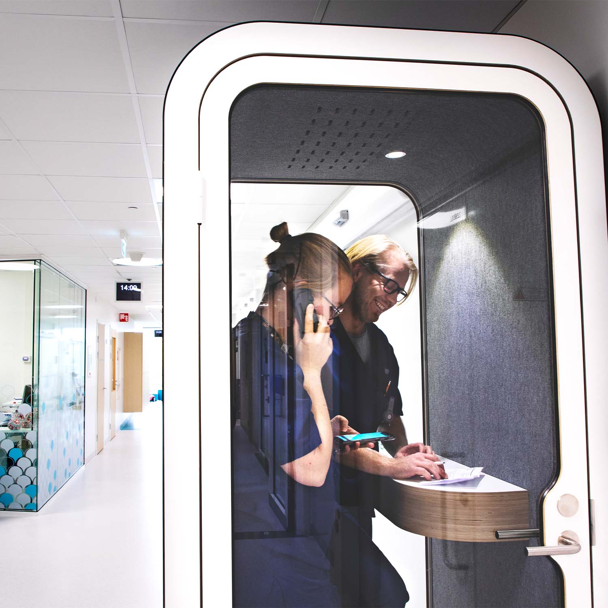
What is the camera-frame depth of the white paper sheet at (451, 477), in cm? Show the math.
Opposite edges: (419, 481), (483, 473)
Real span parallel to the image plane ≈ 14.9 cm
Apparent span = √((483 − 419)² + (481 − 473)²) = 64 px
Focal length ≈ 550 px
Distance from the camera = focal length × real span / apparent span = 550 × 14.9 / 64 = 128.0 cm
